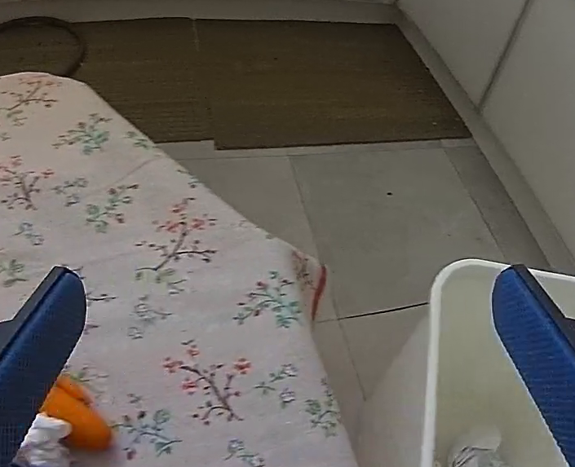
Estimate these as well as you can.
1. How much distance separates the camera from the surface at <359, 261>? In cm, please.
69.9 cm
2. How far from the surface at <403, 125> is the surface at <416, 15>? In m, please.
0.264 m
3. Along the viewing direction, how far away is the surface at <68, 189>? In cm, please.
36.9 cm
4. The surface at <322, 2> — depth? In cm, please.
99.5 cm
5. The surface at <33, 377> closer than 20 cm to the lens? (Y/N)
Y
